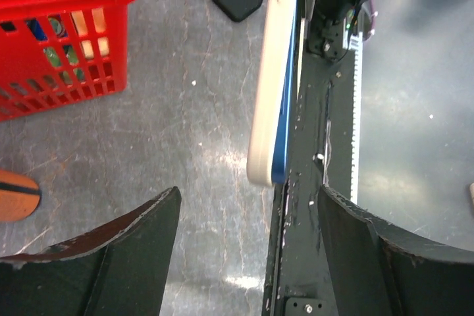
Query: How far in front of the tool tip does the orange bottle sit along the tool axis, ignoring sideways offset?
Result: around 6.8 cm
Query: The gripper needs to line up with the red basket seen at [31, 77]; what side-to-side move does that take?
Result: 21.6 cm left
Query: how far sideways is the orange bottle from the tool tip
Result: 23.9 cm left
